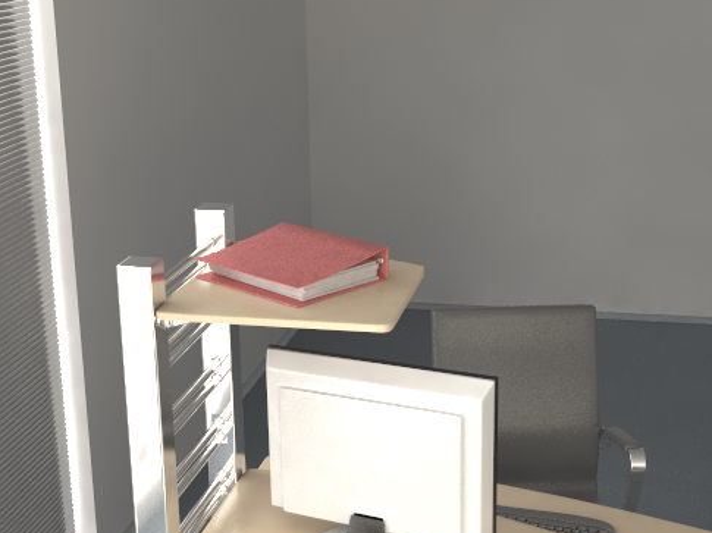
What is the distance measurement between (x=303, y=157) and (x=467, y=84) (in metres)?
0.96

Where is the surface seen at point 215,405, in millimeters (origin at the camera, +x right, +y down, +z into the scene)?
(-338, 335, 3107)

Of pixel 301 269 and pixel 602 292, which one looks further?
pixel 602 292

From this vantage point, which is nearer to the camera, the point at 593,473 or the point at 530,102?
the point at 593,473

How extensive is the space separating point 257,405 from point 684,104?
2.67 metres

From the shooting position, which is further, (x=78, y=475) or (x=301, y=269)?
(x=78, y=475)

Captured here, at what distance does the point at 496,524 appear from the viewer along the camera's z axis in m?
2.92

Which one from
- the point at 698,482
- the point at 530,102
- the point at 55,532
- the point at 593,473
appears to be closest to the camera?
the point at 593,473

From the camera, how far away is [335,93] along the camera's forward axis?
7058mm

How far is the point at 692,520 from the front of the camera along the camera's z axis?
190 inches

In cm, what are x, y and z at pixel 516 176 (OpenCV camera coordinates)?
(85, -48, 698)

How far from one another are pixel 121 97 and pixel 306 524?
211cm

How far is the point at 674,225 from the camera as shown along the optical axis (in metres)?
6.87

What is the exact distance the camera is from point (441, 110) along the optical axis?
6960mm

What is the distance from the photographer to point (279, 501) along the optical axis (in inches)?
113

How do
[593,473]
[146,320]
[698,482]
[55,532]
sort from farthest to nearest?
[698,482] → [55,532] → [593,473] → [146,320]

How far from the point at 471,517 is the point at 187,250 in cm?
280

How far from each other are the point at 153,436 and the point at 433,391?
0.58 meters

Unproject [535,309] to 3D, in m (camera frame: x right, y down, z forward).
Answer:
(0.53, 0.13, 3.90)

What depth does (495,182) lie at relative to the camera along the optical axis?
7.01m

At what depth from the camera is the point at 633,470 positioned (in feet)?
11.6

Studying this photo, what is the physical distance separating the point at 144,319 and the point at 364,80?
461cm

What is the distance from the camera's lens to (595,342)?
3.89 meters
